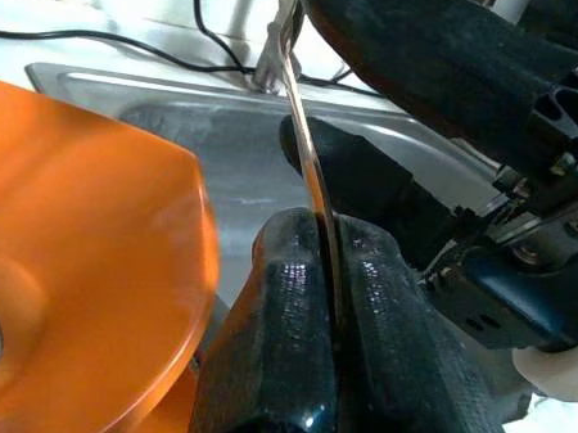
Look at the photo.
Which of point [254, 63] and point [240, 319] is at the greater distance from the camera?
A. point [254, 63]
B. point [240, 319]

A

Roughly how much farther back than point [429, 44] is point [70, 244]?
A. 5.6 inches
B. 4.0 inches
C. 7.8 inches
D. 2.8 inches

B

Point [70, 244] from point [240, 319], distance?
A. 3.8 inches
B. 6.8 inches

B

